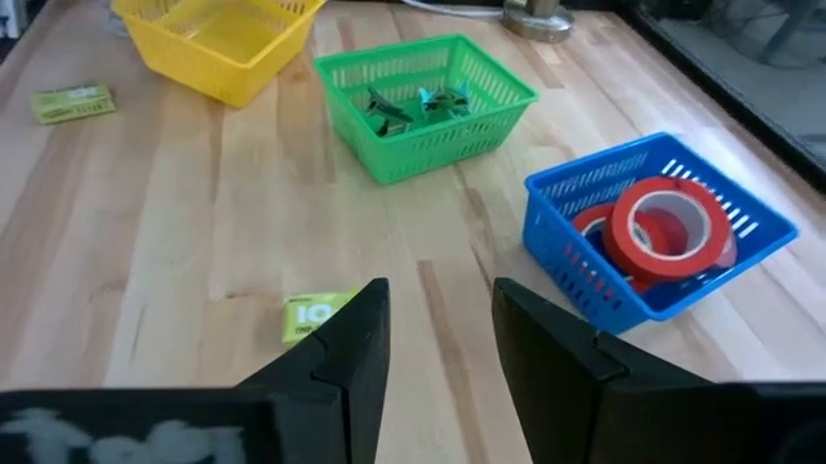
Input: Should the camera pan right to bring the blue basket near (x=586, y=182) to the centre of the shot?
Output: yes
Input: For the longest reach from an image edge to the yellow bin near (x=204, y=50), should the arm enter from the left or right edge?
Output: right
